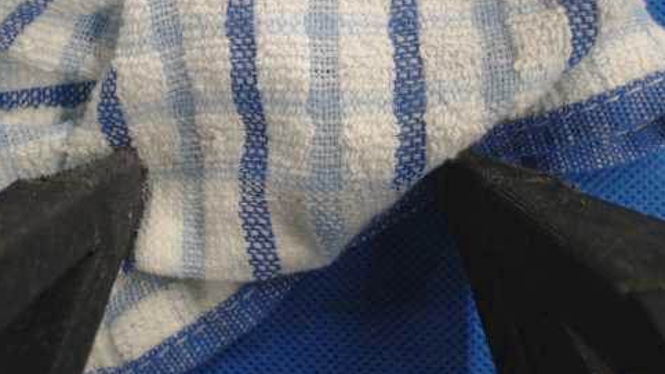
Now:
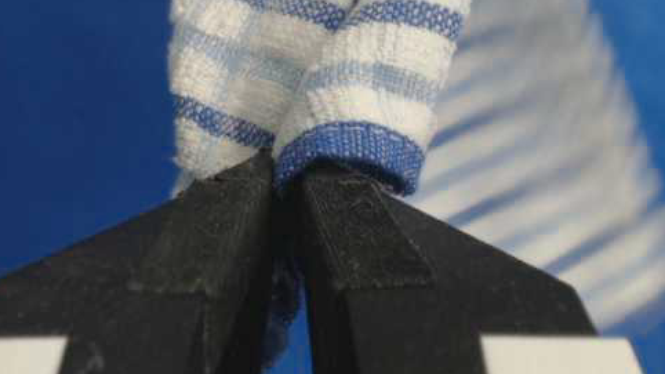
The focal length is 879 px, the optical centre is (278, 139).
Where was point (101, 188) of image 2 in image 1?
out of view
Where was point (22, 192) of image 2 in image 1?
out of view
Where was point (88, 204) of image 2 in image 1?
out of view
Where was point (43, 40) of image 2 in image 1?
out of view
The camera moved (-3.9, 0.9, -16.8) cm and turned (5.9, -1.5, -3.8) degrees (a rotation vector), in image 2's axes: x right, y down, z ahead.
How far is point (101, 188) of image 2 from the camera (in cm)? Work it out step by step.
In image 1: out of view, so can't triangulate
Estimated depth ~ 31.3 cm
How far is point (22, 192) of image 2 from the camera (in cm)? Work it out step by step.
In image 1: out of view, so can't triangulate
Estimated depth ~ 31.2 cm
